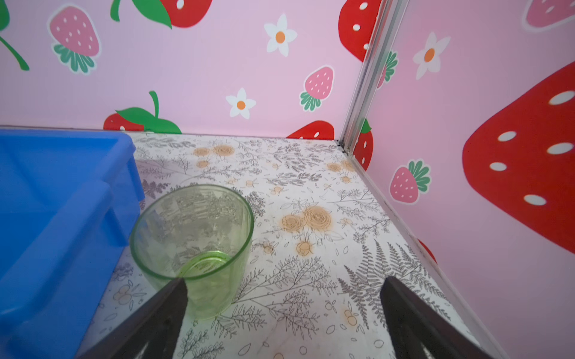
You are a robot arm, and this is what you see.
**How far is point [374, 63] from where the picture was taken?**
About 42.4 cm.

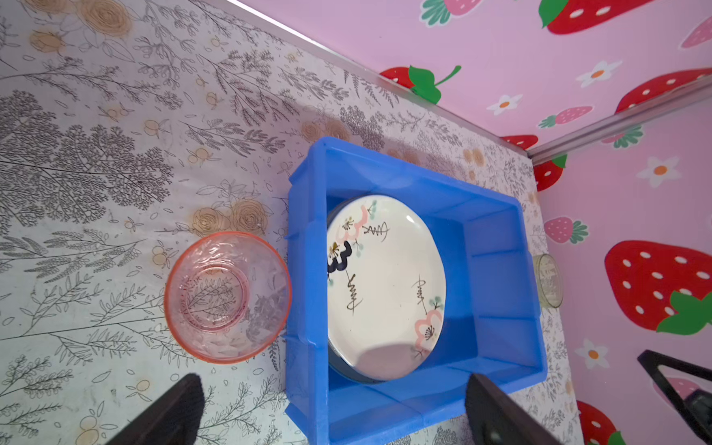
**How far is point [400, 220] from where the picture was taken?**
About 36.7 cm.

